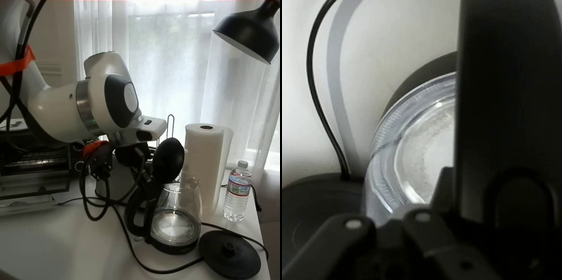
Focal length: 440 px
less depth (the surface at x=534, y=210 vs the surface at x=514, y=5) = surface at x=534, y=210
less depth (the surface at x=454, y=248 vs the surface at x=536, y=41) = surface at x=454, y=248
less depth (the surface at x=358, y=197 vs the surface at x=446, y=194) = surface at x=446, y=194
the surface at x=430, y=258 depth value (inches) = 4
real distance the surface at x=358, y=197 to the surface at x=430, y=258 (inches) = 10
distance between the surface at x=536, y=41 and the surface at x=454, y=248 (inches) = 3
